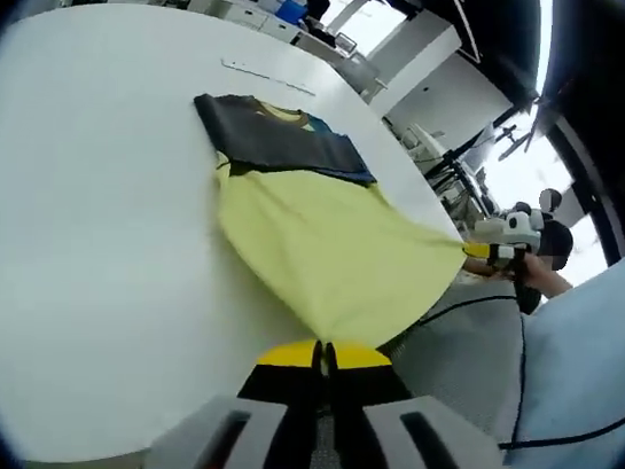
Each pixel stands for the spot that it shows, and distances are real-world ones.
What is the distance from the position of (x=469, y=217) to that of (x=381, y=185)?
174.0 cm

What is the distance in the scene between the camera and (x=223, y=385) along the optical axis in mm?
150

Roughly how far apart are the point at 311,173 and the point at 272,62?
0.51 m

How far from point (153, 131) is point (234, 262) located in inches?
7.62

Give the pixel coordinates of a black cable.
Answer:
(522, 360)

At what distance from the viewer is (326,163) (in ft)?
1.30

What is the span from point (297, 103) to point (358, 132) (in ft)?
0.71

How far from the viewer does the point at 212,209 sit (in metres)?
0.23

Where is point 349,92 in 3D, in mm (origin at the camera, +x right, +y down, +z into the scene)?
(156, -625, 924)

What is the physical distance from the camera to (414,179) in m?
0.75

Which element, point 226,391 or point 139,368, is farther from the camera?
point 226,391

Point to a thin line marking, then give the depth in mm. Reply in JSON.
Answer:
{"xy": [270, 77], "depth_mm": 507}

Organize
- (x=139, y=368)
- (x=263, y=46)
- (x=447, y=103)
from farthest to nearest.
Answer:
(x=447, y=103) > (x=263, y=46) > (x=139, y=368)

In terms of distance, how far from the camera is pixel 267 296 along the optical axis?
219 mm

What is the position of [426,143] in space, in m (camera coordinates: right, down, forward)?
(1.118, -0.906, 2.097)

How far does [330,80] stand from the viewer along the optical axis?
0.86 metres

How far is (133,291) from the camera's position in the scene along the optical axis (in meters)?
0.14

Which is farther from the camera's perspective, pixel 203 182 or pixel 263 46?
pixel 263 46

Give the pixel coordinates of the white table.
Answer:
[80,200]

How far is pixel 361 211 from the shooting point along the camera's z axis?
35.7cm
